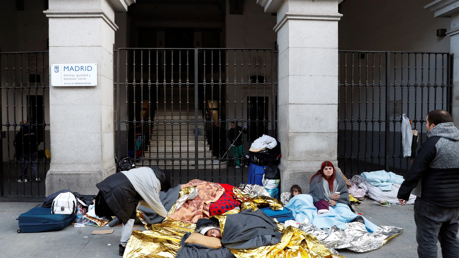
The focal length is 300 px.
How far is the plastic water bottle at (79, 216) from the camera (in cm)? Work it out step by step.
Endpoints: (79, 208), (79, 223)
Actual size: about 23.8 cm
Size in the image = 223 - 208 = 15 px
Distance = focal length * actual size / size in the image = 300 * 23.8 / 15 = 476.0 cm
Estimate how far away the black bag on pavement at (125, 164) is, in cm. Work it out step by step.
Endpoints: (117, 165), (135, 165)
Actual size: about 34.3 cm
Size in the image = 135 - 117 = 18 px
Distance = focal length * actual size / size in the image = 300 * 34.3 / 18 = 571.7 cm
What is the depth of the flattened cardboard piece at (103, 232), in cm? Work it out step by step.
Endpoints: (91, 232), (113, 231)
Actual size: about 32.6 cm
Size in the image = sqrt((113 - 91)^2 + (232 - 231)^2) = 22 px
Distance = focal length * actual size / size in the image = 300 * 32.6 / 22 = 444.5 cm
